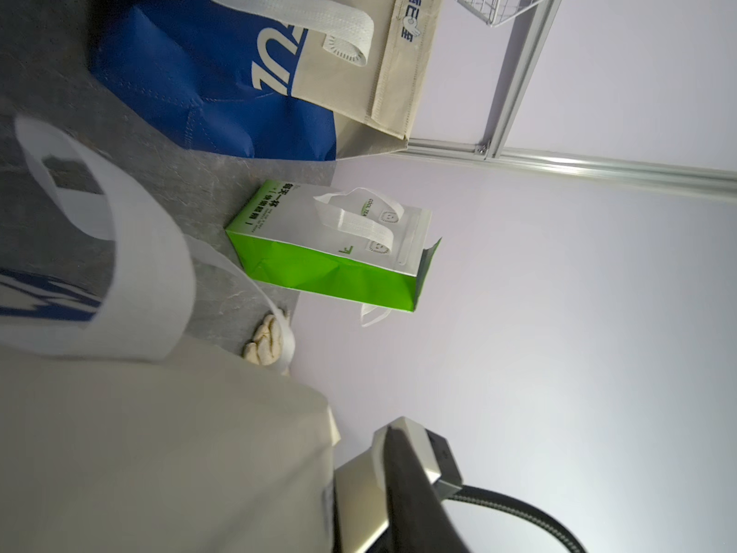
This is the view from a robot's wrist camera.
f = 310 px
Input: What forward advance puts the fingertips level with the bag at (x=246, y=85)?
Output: 0.191 m
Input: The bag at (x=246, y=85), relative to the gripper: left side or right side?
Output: Left
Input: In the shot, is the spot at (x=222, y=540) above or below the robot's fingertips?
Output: Below
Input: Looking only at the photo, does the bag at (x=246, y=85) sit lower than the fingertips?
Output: No
